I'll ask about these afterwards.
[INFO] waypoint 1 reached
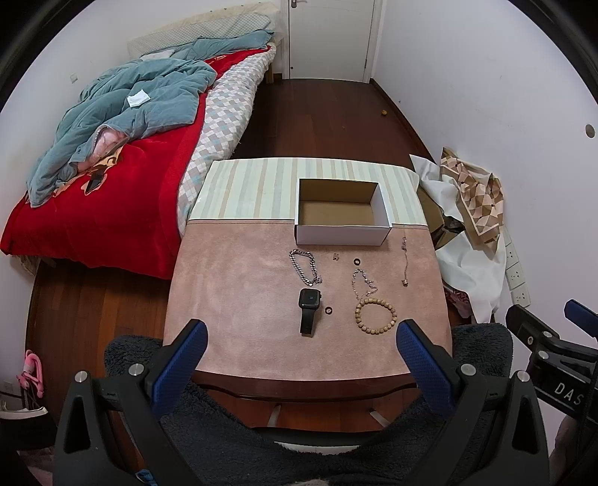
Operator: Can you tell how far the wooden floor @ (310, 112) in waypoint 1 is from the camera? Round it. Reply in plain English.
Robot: That's 154cm.
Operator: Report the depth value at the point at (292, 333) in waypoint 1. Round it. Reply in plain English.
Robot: About 39cm.
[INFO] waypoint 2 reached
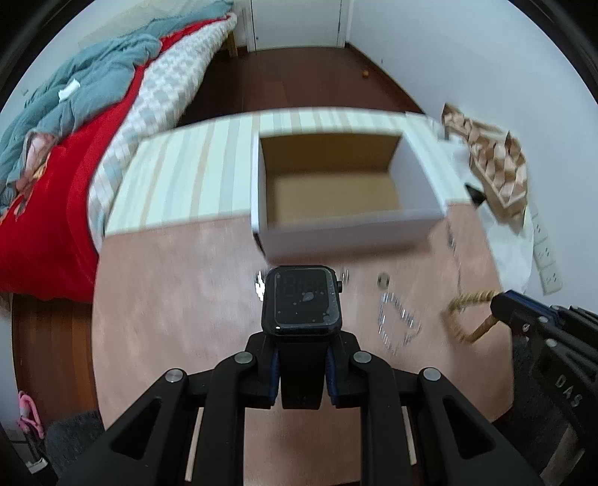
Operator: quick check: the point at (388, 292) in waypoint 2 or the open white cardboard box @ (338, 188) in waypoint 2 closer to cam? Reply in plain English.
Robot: The point at (388, 292) in waypoint 2 is closer to the camera.
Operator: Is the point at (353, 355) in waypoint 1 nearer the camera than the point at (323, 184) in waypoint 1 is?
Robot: yes
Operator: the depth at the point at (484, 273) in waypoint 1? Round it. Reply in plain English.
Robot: It's about 71cm away.
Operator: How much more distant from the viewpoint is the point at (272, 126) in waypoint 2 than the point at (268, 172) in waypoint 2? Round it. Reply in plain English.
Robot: Roughly 5cm.
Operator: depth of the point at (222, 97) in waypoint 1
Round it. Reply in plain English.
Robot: I'd say 74cm.
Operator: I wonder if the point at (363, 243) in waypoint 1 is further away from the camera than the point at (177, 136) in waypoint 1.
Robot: no
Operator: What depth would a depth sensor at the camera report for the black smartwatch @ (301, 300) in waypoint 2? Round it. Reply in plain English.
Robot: It's roughly 9cm from the lens.
